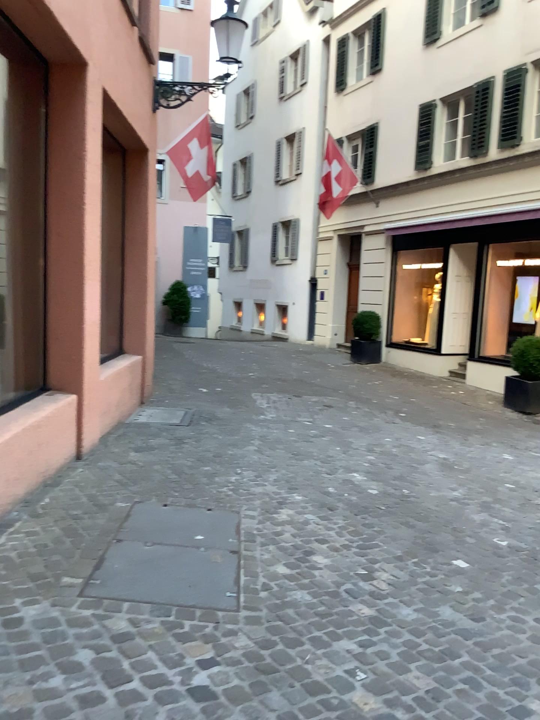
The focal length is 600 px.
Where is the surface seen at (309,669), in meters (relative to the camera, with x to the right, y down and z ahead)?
(0.15, 1.21, 2.29)

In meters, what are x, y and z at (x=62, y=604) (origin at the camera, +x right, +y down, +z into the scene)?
(-0.87, 1.07, 2.53)

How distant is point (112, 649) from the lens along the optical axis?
88.9 inches

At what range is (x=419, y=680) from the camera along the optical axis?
7.59 feet

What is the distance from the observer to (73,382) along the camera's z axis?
189 inches

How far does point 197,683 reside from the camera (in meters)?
2.12

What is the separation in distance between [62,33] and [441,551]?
4.25m

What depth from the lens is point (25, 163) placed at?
4.66 m

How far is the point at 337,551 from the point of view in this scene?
353 centimetres

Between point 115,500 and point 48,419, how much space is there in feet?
2.57

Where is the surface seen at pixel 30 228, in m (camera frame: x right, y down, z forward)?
(-1.89, -0.99, 4.77)

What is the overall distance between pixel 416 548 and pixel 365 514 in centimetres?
57

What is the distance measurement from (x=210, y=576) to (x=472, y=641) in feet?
4.09

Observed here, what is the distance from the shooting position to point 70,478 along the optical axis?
14.1 ft

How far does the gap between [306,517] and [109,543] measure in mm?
1377

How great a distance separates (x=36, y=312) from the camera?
484 centimetres

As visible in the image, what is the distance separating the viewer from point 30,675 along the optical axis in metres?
2.04
